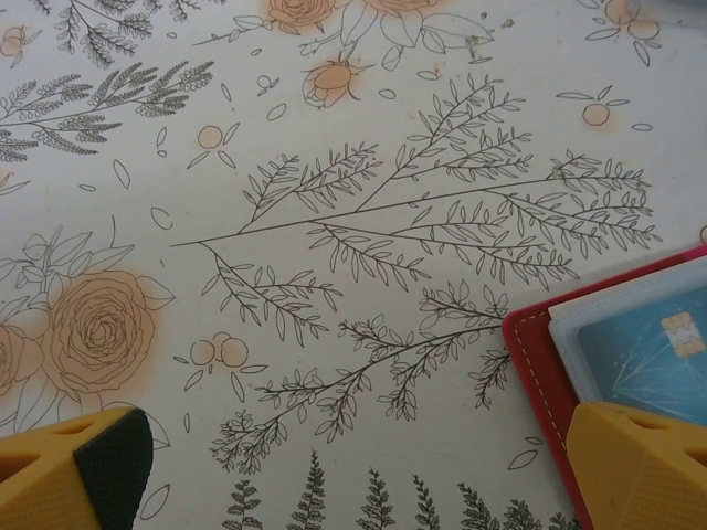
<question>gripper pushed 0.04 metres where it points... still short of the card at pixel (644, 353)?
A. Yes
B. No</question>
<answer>B</answer>
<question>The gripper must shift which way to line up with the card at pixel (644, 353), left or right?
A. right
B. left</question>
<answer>A</answer>
